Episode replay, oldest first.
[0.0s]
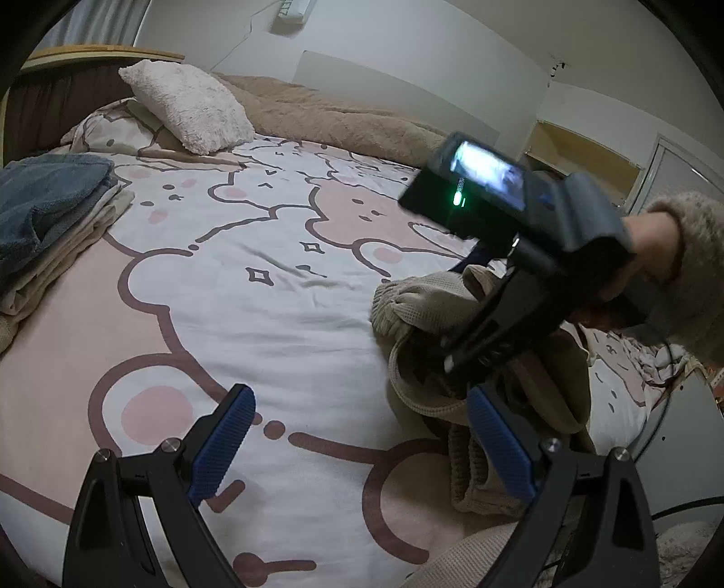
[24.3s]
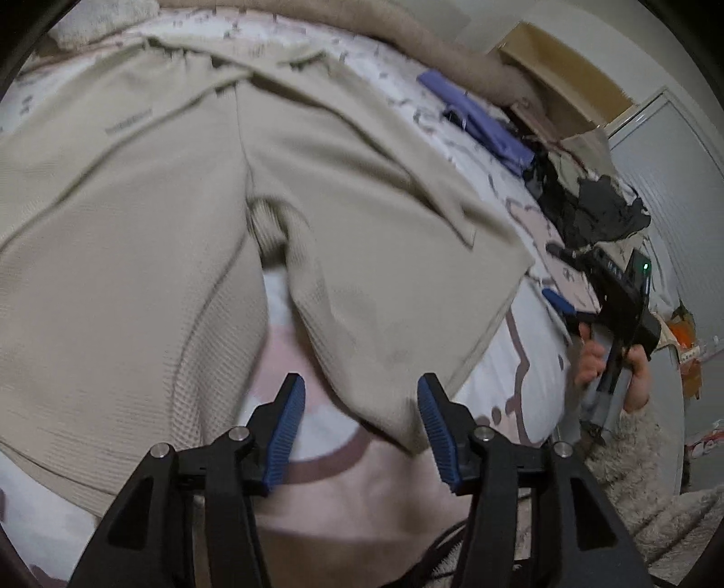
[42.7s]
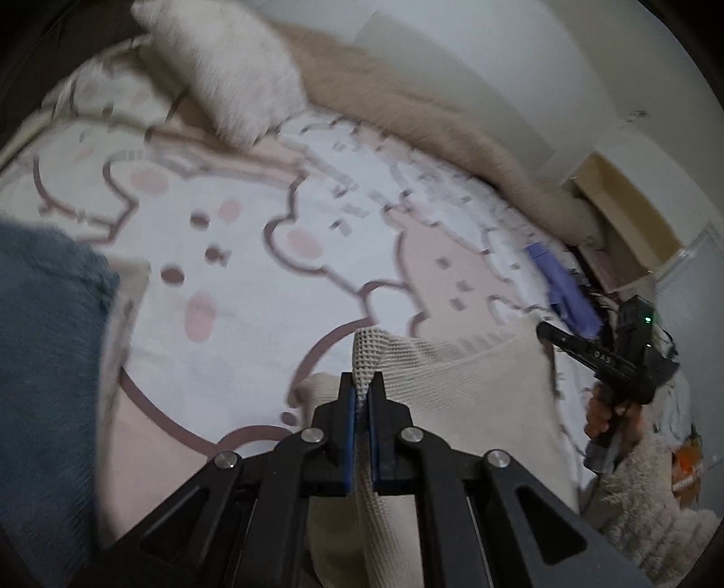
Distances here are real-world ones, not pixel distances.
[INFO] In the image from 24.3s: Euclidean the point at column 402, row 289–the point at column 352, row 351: 63 mm.
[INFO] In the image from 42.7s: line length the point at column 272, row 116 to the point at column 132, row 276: 399 mm.
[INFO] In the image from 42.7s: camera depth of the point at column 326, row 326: 268 mm.
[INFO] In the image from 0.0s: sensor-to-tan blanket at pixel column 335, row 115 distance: 860 mm.
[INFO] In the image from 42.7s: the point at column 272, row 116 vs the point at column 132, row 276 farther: The point at column 272, row 116.
